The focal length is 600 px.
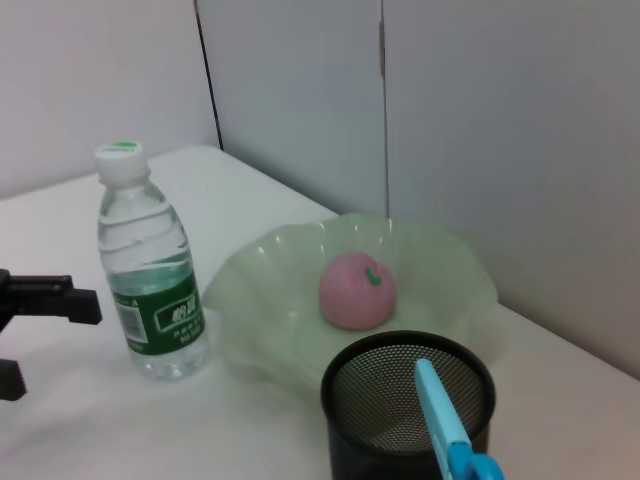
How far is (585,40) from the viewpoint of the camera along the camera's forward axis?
382 millimetres

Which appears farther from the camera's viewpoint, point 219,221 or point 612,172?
point 219,221

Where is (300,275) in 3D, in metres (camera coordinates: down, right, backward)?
(0.030, -0.023, -0.534)

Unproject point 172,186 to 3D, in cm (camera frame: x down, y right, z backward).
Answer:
(-7.2, -20.1, -79.1)

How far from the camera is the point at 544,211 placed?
456 mm

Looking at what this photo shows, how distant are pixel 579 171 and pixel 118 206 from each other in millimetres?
312

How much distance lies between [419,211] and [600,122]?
8.44 inches

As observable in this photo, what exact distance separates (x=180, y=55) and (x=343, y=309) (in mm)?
533

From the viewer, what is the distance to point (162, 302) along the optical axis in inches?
16.69

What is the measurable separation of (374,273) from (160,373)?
18.2 centimetres

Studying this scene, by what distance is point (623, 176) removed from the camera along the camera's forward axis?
39.3cm

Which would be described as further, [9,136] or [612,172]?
[9,136]

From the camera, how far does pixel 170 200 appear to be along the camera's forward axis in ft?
2.47

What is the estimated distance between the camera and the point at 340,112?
0.64 meters

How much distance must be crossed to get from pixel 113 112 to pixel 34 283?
54.1 centimetres

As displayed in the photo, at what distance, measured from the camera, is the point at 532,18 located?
40.8cm

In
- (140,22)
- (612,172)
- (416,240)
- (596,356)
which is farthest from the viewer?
(140,22)

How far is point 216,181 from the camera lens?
2.604ft

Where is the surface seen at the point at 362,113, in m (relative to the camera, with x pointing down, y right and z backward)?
(-0.127, 0.036, -0.604)

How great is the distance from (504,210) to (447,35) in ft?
0.48

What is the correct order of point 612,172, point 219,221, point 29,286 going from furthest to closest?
point 219,221, point 612,172, point 29,286

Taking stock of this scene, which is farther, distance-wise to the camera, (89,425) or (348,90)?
(348,90)

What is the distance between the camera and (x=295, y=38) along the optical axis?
65.8cm
